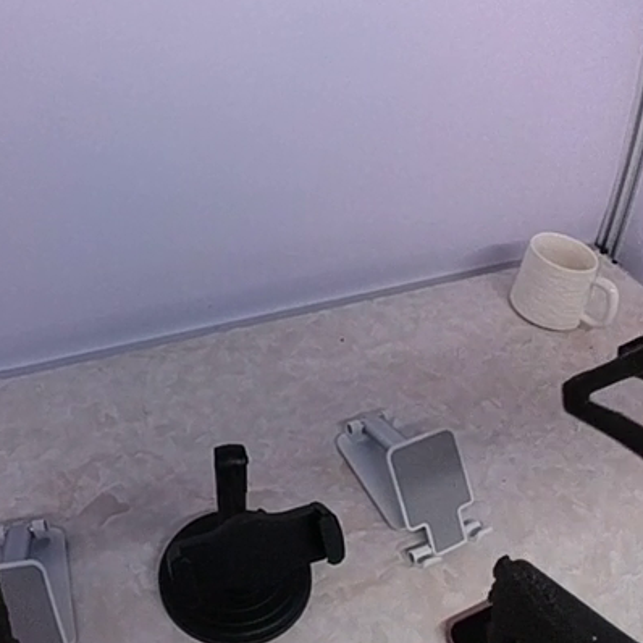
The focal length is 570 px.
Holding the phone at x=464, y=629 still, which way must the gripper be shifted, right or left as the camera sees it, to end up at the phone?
Right
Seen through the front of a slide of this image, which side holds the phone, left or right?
Right
